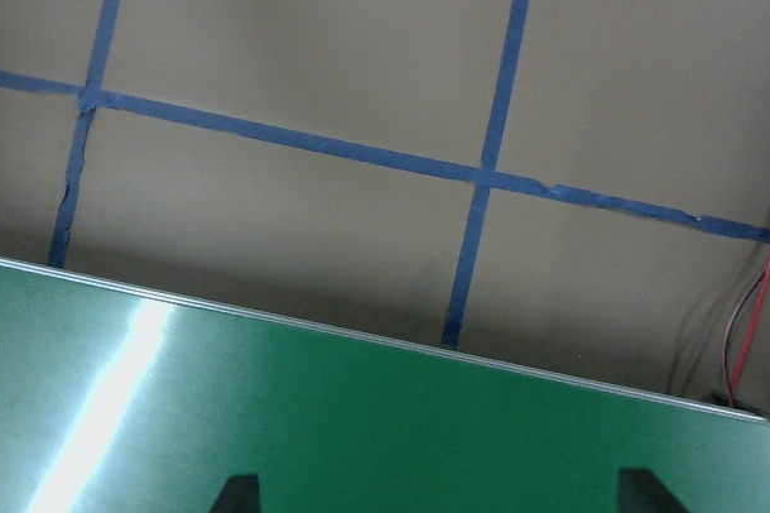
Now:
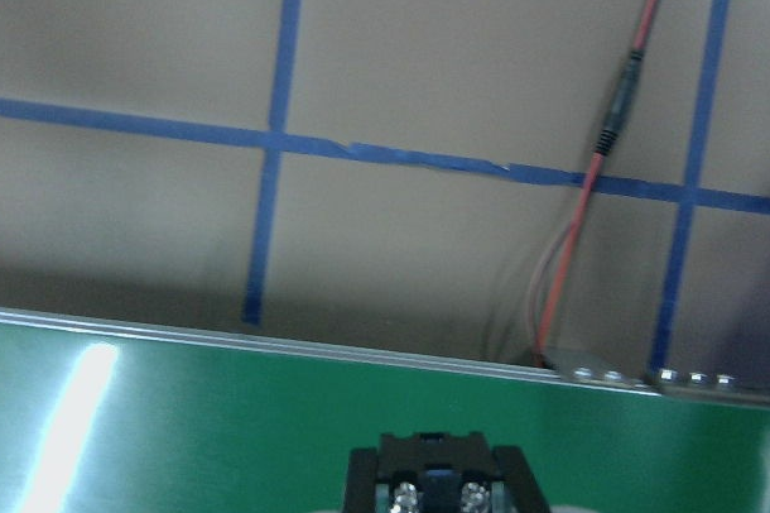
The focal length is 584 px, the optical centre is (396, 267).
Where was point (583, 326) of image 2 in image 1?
[764, 375]
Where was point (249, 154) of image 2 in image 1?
[460, 187]
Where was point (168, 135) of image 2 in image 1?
[390, 165]
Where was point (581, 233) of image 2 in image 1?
[766, 284]
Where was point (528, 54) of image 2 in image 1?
[725, 116]
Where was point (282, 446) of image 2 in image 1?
[508, 461]
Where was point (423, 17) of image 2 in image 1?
[631, 76]
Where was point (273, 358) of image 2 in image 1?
[508, 374]
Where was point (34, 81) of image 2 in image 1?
[275, 108]
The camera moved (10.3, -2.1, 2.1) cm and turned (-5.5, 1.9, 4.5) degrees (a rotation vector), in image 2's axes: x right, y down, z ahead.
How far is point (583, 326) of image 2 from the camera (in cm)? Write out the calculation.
Match in image 1: (764, 375)
Lens distortion: small
Corrected for the turn = (764, 375) rotated by (5.5, -1.9, -4.5) degrees = (739, 289)
Parallax in x = 739 - 583 = 156 px
Pixels from centre = 739 - 396 = 343 px
Depth = (focal length × move right - pixels from centre × move ahead) / parallax = (584 × 10.3 - 343 × 2.1) / 156 = (6015.2 - 720.3) / 156 = 5294.9 / 156 = 33.9 cm
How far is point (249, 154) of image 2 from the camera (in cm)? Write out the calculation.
Match in image 1: (460, 187)
Lens distortion: small
Corrected for the turn = (460, 187) rotated by (5.5, -1.9, -4.5) degrees = (433, 125)
Parallax in x = 433 - 249 = 184 px
Pixels from centre = 433 - 396 = 37 px
Depth = (focal length × move right - pixels from centre × move ahead) / parallax = (584 × 10.3 - 37 × 2.1) / 184 = (6015.2 - 77.7) / 184 = 5937.5 / 184 = 32.3 cm
